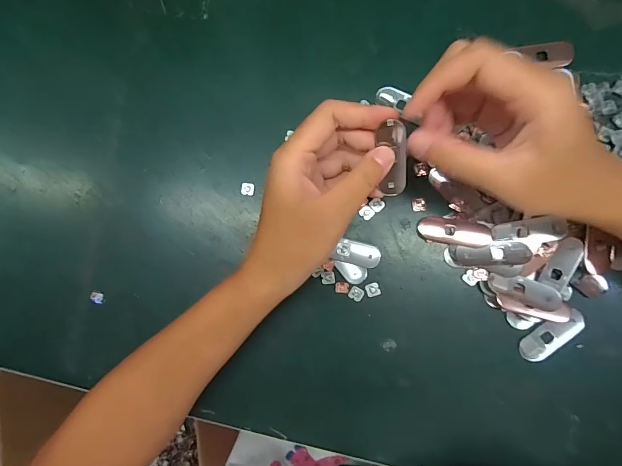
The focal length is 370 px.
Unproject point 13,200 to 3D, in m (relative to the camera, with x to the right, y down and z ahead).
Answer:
(-0.276, -0.030, 0.312)

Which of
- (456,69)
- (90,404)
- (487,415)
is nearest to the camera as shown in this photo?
(456,69)

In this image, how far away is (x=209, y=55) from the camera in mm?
313

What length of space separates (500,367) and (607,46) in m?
0.252

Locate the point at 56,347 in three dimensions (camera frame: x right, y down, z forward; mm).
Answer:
(-228, 103, 304)

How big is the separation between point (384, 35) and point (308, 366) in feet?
0.907

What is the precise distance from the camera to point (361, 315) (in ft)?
0.960

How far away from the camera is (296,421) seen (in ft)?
0.958

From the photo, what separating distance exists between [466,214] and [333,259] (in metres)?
0.106

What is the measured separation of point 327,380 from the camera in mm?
293

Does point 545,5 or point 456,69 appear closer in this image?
point 456,69

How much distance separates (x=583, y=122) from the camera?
0.666 ft

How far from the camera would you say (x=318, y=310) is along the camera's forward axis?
293mm

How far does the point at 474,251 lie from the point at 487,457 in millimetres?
148

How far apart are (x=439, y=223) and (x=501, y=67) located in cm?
12.7

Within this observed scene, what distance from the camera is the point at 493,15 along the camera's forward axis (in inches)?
11.96

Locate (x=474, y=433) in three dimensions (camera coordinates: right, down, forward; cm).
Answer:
(11.8, 14.7, 28.1)

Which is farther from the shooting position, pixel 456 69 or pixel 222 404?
pixel 222 404

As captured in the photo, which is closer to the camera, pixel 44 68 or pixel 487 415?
pixel 487 415

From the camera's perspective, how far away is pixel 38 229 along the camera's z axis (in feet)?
1.006

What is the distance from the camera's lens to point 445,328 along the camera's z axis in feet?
0.951

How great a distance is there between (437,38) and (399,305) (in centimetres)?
21.6

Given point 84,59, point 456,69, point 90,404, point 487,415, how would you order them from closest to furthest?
point 456,69 < point 90,404 < point 487,415 < point 84,59
